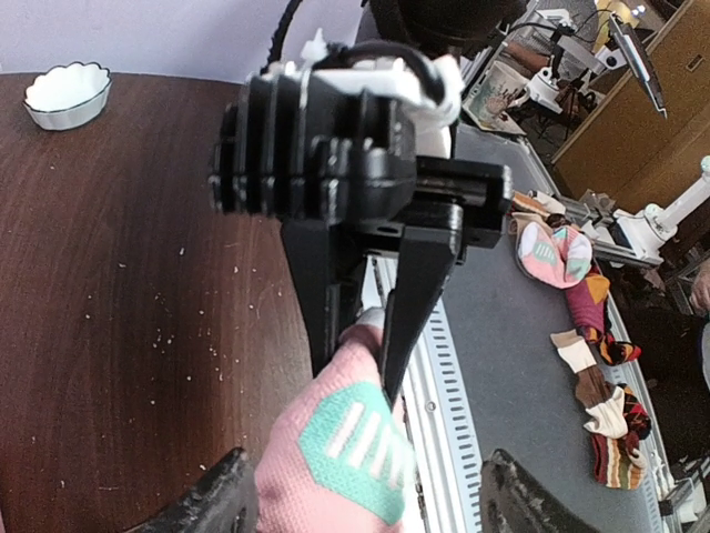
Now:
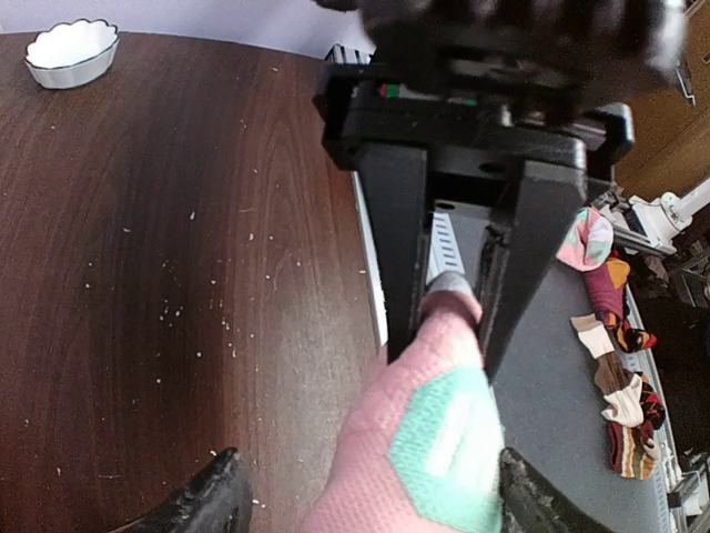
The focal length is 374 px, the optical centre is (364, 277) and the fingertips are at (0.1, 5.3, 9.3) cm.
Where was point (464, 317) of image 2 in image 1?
[368, 346]
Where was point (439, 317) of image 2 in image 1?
[348, 346]
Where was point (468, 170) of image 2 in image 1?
[372, 231]
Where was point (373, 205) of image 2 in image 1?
[294, 263]
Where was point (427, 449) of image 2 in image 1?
[324, 439]
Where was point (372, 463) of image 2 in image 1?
[287, 447]
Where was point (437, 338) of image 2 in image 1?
[343, 362]
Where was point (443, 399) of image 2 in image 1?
[340, 405]
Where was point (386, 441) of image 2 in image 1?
[298, 432]
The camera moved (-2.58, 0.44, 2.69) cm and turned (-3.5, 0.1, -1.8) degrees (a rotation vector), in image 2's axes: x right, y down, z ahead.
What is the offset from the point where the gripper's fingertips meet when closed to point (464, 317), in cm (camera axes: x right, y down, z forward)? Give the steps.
In image 1: (368, 346)
Lens distortion: small
Corrected for the turn = (368, 346) rotated by (3.5, -0.1, 1.8) degrees = (366, 323)
Shift in x = 366 − 464 = -98 px
Pixels from centre = 366 − 364 = 2 px
Depth = (focal length × move right − pixels from centre × move ahead) / shift = (374 × (-2.58) − 2 × 2.69) / (-98) = (-964.92 − 5.38) / (-98) = -970.3 / (-98) = 9.9 cm
Right of the camera = (x − centre x) × depth / focal length = (464 − 364) × 9.9 / 374 = 2.6 cm
Down from the camera = (y − centre y) × depth / focal length = (317 − 277) × 9.9 / 374 = 1.1 cm
From the fingertips = (right, down, depth) − fingertips = (2.6, 1.1, 9.9) − (0.1, 5.3, 9.3) = (2.5, -4.2, 0.6) cm
Between the fingers? no
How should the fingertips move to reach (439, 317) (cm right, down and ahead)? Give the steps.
In image 1: (348, 346)
Lens distortion: small
Corrected for the turn = (348, 346) rotated by (3.5, -0.1, 1.8) degrees = (346, 322)
Shift in x = 346 − 439 = -93 px
Pixels from centre = 346 − 364 = -18 px
Depth = (focal length × move right − pixels from centre × move ahead) / shift = (374 × (-2.58) − (-18) × 2.69) / (-93) = (-964.92 − (-48.42)) / (-93) = -916.5 / (-93) = 9.9 cm
Right of the camera = (x − centre x) × depth / focal length = (439 − 364) × 9.9 / 374 = 2.0 cm
Down from the camera = (y − centre y) × depth / focal length = (317 − 277) × 9.9 / 374 = 1.1 cm
From the fingertips = (right, down, depth) − fingertips = (2.0, 1.1, 9.9) − (0.1, 5.3, 9.3) = (1.9, -4.2, 0.6) cm
Between the fingers? no
